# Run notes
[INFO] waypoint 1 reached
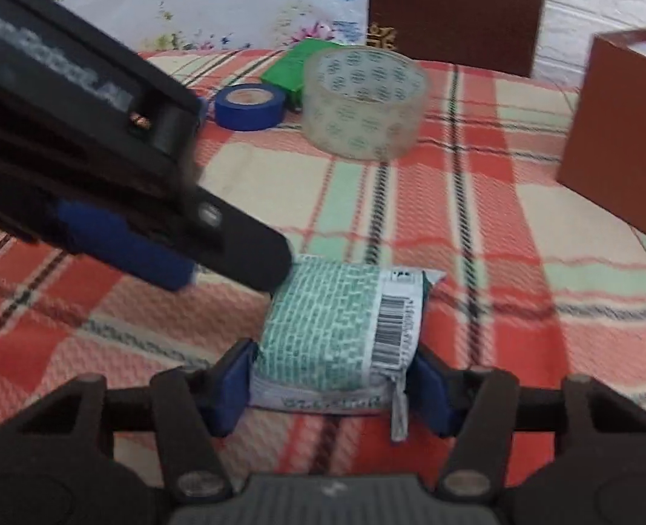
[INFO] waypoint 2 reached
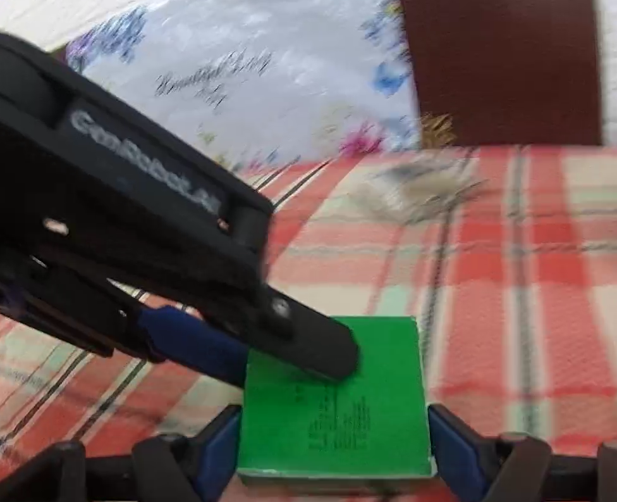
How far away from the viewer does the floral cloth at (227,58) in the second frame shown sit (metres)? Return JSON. {"value_m": 0.528}
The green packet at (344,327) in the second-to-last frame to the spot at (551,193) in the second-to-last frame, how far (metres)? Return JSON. {"value_m": 0.208}
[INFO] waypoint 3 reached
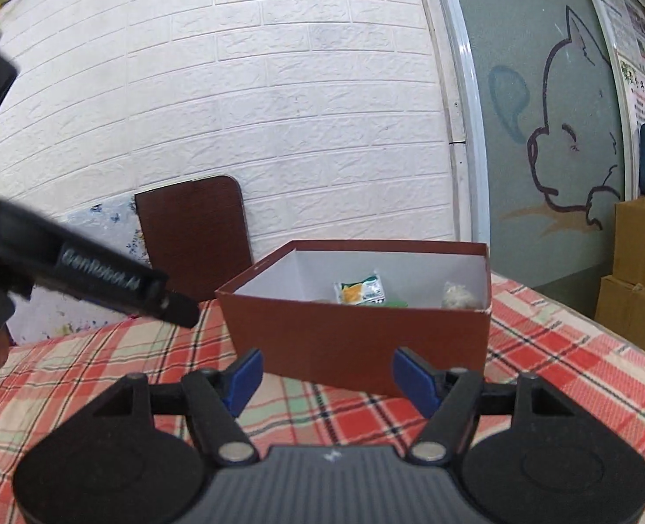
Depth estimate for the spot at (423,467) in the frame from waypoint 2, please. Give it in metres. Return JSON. {"value_m": 0.112}
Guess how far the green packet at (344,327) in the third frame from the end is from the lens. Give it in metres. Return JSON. {"value_m": 0.126}
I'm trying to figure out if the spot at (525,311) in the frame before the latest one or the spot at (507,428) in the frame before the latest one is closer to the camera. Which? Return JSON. {"value": "spot at (507,428) in the frame before the latest one"}
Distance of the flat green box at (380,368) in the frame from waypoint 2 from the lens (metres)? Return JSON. {"value_m": 0.131}
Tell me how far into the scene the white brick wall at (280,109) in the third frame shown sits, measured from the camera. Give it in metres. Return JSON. {"value_m": 0.594}
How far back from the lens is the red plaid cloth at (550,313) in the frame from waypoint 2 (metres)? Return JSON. {"value_m": 0.210}
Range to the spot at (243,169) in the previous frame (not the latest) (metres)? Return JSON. {"value_m": 0.591}
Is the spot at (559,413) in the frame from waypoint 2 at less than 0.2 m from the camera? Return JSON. {"value": true}
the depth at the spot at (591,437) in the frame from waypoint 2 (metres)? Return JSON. {"value_m": 0.138}
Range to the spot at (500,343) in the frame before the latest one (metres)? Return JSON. {"value_m": 0.199}
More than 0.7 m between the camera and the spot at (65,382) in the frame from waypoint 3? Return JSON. {"value": false}
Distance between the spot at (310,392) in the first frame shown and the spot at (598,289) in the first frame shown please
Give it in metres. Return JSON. {"value_m": 0.154}
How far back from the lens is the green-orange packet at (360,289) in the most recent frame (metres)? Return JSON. {"value_m": 0.429}
